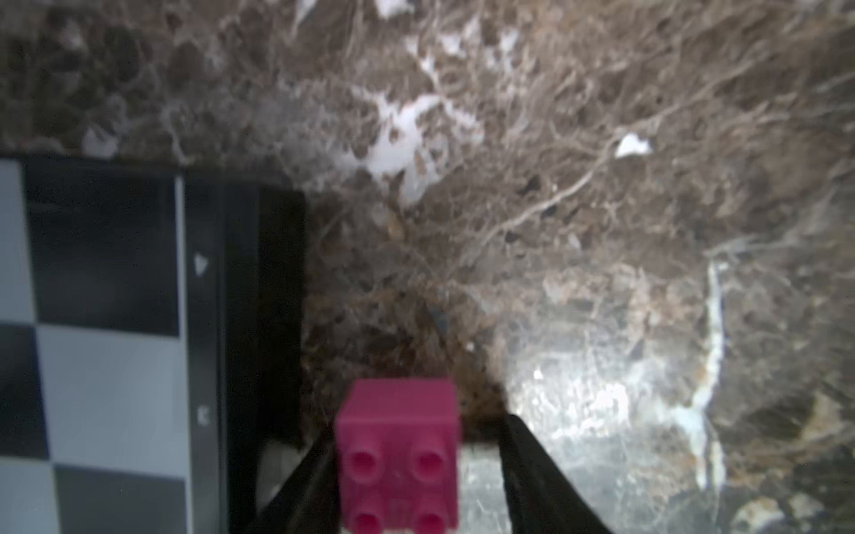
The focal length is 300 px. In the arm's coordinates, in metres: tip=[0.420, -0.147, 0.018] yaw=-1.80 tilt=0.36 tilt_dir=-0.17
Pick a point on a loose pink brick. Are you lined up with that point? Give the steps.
Loose pink brick: pixel (400, 455)
Going straight down, the gripper lands at: (420, 428)
Gap right in the picture ~ -0.004 m
Gap up in the picture ~ 0.005 m, ignoring height (the point only appears below the landing spot because of the viewpoint)
Picture right, in the arm's axes = (cos(yaw), sin(yaw)) = (cos(-1.80), sin(-1.80)) = (-0.227, -0.974)
Picture up, in the arm's axes = (-sin(yaw), cos(yaw)) = (0.974, -0.227)
Move = gap right * picture right + gap up * picture up = -0.004 * (-0.227, -0.974) + 0.005 * (0.974, -0.227) = (0.006, 0.003) m
Target = tip + move = (0.420, -0.147) + (0.006, 0.003) = (0.426, -0.144) m
Length of the move = sqrt(0.006**2 + 0.003**2) = 0.007 m
Lined up (within 0.02 m)? 0.007 < 0.02, so yes
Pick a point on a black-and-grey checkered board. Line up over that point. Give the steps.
Black-and-grey checkered board: pixel (92, 324)
Going straight down, the gripper lands at: (420, 428)
Gap right in the picture ~ -0.070 m
Gap up in the picture ~ 0.041 m
Picture right, in the arm's axes = (cos(yaw), sin(yaw)) = (cos(-1.80), sin(-1.80)) = (-0.227, -0.974)
Picture up, in the arm's axes = (-sin(yaw), cos(yaw)) = (0.974, -0.227)
Move = gap right * picture right + gap up * picture up = -0.070 * (-0.227, -0.974) + 0.041 * (0.974, -0.227) = (0.056, 0.059) m
Target = tip + move = (0.420, -0.147) + (0.056, 0.059) = (0.476, -0.088) m
Length of the move = sqrt(0.056**2 + 0.059**2) = 0.081 m
Lined up before the move (within 0.02 m)? 0.081 >= 0.02, so no
